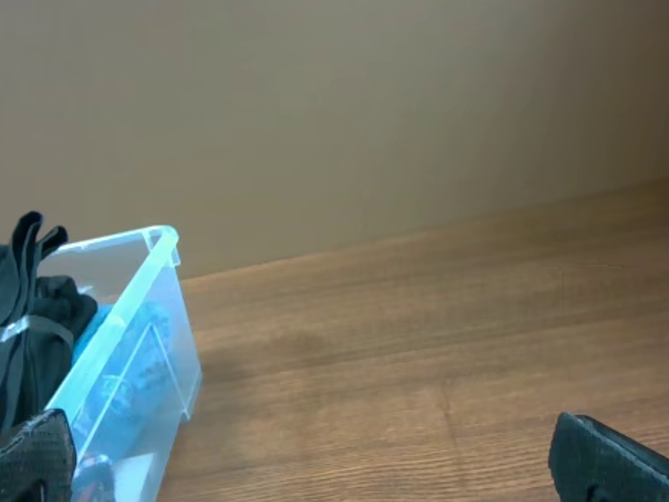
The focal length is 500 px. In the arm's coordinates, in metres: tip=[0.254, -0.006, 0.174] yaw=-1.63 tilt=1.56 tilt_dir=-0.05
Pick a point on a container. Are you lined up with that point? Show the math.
Container: at (130, 386)
Where the gripper would land if lowered straight down: below the image
Error right in the image ≈ -0.147 m
Error up in the image ≈ 0.173 m
Image right, in the arm's axes = (cos(yaw), sin(yaw)) = (cos(-1.63), sin(-1.63)) = (-0.059, -0.998)
Image up, in the arm's axes = (-sin(yaw), cos(yaw)) = (0.998, -0.059)
Move = error right * image right + error up * image up = -0.147 * (-0.059, -0.998) + 0.173 * (0.998, -0.059) = (0.181, 0.136) m
Goal = tip + move = (0.254, -0.006) + (0.181, 0.136) = (0.435, 0.130) m
Distance to move = sqrt(0.181^2 + 0.136^2) = 0.226 m
Lined up (within 0.02 m)? 0.226 >= 0.02, so no
